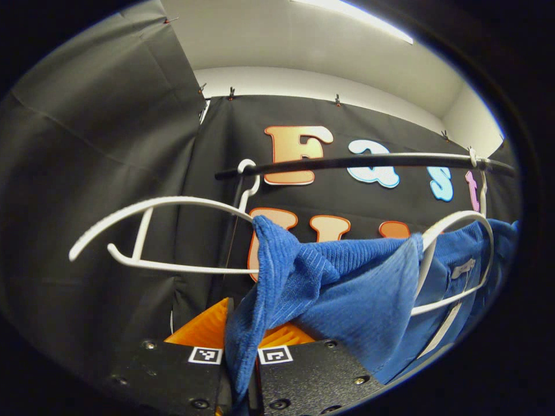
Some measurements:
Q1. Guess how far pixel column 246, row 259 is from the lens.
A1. about 59.9 centimeters

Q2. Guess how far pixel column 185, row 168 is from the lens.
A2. about 70.6 centimeters

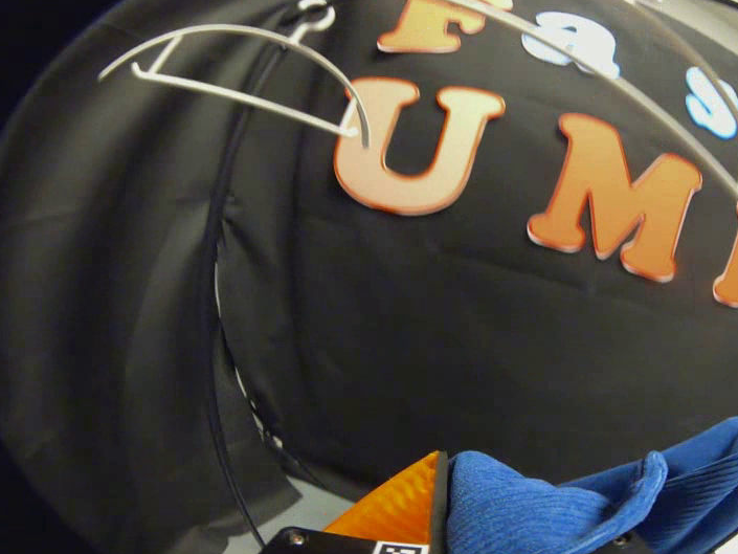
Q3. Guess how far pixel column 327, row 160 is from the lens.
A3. about 67.5 centimeters

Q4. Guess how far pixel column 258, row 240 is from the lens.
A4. about 75.7 centimeters

